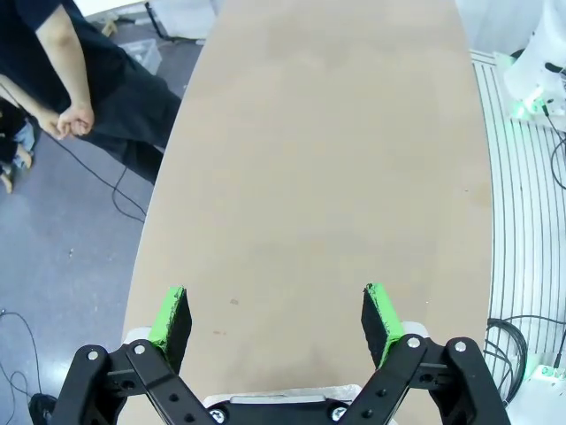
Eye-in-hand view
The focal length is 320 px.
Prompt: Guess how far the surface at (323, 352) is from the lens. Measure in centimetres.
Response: 45.3 centimetres from the camera.

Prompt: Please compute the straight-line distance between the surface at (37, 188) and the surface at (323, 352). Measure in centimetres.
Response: Looks like 203.6 centimetres.

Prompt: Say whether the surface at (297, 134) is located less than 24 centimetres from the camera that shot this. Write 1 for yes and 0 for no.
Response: 0

